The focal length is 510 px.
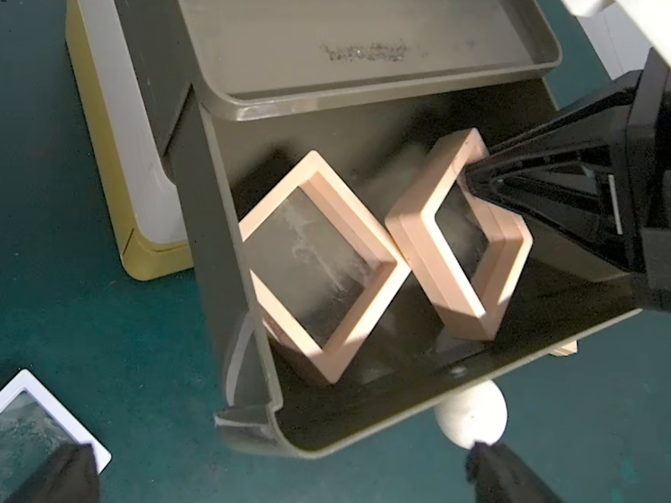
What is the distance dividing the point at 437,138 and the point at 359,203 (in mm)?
80

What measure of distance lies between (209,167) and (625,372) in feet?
1.653

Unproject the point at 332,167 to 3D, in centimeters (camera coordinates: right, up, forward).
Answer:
(-0.3, 4.1, 25.5)

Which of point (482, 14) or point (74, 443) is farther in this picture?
point (74, 443)

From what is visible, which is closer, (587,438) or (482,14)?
(482,14)

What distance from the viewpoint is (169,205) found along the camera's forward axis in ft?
0.795

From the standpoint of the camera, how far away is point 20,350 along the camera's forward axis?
0.960 feet

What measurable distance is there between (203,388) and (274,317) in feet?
0.512

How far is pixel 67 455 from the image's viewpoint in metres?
0.090

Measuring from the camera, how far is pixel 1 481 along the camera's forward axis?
274mm

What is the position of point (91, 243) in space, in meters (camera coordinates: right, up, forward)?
(-0.163, 0.006, 0.326)

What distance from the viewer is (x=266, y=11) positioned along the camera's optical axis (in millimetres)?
185

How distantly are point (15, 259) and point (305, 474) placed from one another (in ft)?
0.745

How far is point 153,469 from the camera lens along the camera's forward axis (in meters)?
0.311

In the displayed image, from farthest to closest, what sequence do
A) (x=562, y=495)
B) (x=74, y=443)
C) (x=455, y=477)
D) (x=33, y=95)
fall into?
(x=562, y=495) > (x=455, y=477) > (x=33, y=95) > (x=74, y=443)

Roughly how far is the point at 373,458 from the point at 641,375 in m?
0.317

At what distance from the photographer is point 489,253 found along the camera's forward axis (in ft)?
0.878

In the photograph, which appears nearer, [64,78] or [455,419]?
[455,419]

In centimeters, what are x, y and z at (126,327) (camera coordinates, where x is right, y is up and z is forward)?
(-13.6, -4.4, 32.4)

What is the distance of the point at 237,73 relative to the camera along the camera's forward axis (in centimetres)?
17.0

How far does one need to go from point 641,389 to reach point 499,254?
36.6cm

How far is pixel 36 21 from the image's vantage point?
1.142ft

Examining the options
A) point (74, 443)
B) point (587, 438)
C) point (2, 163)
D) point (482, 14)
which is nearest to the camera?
point (482, 14)
